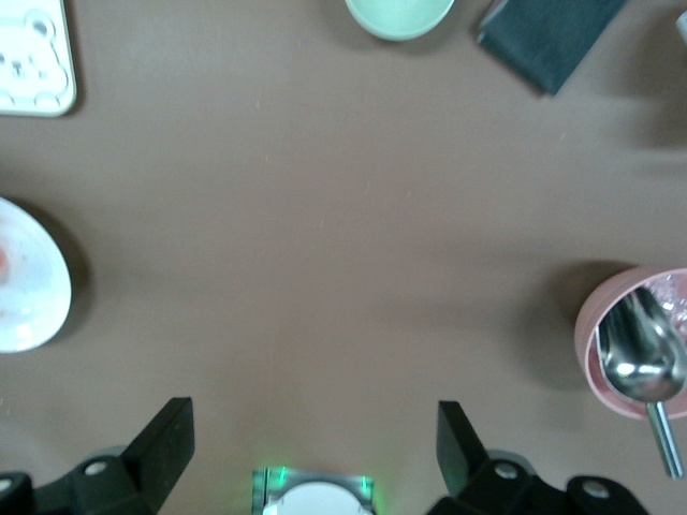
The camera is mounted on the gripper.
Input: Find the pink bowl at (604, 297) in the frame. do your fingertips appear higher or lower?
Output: lower
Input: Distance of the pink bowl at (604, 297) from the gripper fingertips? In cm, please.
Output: 44.7 centimeters
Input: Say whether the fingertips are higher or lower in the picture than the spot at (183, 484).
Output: higher
